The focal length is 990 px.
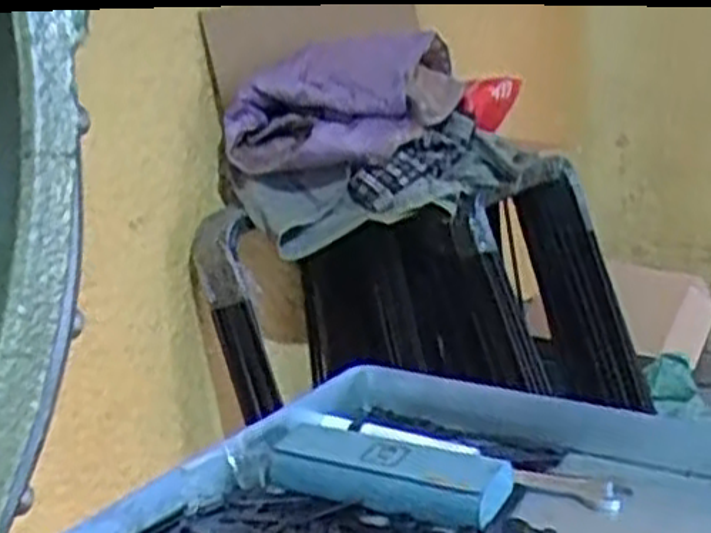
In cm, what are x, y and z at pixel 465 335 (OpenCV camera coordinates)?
(19.1, 12.0, 172.5)

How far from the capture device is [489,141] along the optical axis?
153.4 centimetres

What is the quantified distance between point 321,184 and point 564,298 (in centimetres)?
55.3

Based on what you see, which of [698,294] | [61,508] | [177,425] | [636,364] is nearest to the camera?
[61,508]

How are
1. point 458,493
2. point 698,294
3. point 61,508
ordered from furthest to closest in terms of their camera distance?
point 698,294, point 61,508, point 458,493

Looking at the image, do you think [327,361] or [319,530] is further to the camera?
[327,361]

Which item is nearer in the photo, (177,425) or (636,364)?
(177,425)

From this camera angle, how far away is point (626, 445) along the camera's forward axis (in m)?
0.69

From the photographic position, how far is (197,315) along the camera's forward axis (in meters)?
1.62

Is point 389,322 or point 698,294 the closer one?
point 389,322

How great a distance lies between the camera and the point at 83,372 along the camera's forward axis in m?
1.52

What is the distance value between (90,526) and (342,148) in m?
0.88

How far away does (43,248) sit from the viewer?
204 millimetres

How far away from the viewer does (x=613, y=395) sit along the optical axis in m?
1.88

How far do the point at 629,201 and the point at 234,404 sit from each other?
131.6 cm

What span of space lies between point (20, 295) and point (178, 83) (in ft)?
4.41

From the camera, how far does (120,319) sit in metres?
1.53

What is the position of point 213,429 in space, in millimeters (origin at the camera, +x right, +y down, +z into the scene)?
(-240, 275, 1668)

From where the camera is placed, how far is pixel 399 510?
0.64 metres

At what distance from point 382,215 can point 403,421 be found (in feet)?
2.40

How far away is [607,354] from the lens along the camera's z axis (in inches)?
71.18

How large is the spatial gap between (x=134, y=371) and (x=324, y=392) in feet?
2.65

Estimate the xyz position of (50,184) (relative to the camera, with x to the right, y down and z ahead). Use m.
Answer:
(-0.063, -0.017, 0.204)
